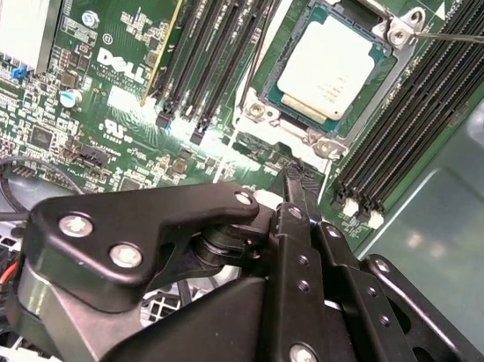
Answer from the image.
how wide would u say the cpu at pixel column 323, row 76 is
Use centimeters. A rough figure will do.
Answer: 4 cm
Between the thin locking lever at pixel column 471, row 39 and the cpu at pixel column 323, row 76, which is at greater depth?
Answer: the cpu
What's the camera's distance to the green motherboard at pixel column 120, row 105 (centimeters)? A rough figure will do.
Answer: 20 cm
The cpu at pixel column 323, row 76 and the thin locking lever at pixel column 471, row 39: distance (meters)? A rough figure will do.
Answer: 0.07 m
